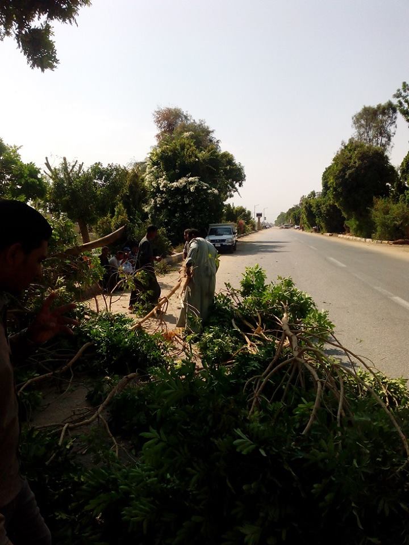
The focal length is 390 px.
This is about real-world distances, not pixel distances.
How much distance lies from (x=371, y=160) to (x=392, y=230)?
746 cm

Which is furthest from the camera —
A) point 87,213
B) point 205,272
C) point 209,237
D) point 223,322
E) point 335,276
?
point 209,237

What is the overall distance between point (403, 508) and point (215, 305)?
168 inches

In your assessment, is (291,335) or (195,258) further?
(195,258)

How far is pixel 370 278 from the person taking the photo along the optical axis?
11.3m

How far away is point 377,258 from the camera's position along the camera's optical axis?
16.5m

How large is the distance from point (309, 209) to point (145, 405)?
6308cm

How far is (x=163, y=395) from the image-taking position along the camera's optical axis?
2078 millimetres

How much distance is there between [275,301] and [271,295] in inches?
3.6

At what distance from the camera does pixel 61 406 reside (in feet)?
12.5

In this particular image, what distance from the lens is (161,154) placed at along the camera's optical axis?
23.5 metres

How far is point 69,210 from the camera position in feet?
47.5

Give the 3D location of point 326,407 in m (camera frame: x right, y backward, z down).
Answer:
(0.67, -2.15, 0.74)

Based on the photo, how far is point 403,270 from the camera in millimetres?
12836

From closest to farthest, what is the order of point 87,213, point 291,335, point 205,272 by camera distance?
point 291,335, point 205,272, point 87,213

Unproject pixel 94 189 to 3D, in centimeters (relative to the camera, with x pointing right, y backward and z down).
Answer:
(-416, -1483, -313)

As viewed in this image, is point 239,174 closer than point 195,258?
No

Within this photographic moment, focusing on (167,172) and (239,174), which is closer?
(167,172)

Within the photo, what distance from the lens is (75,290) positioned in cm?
486

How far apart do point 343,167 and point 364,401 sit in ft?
104

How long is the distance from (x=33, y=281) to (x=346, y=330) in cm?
466

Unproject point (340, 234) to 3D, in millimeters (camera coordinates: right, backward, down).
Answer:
(14041, -40625, -3957)

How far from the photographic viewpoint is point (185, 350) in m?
4.71
